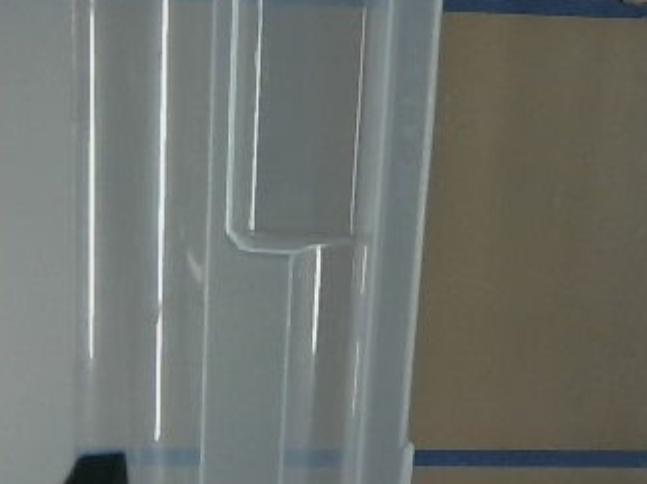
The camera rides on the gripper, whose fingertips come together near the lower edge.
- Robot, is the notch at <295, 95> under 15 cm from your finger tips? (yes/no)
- No
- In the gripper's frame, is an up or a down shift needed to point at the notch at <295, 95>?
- Up
